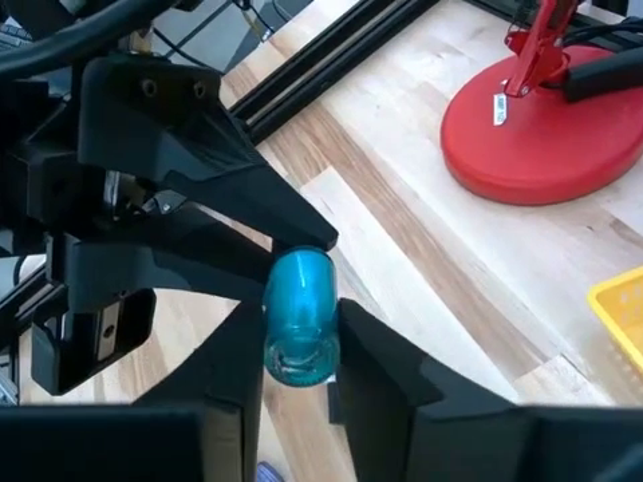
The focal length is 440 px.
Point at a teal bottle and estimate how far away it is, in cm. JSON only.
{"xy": [300, 315], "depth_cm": 9.4}
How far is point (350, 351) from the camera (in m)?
0.085
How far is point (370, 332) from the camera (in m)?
0.085
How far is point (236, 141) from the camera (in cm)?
14.2
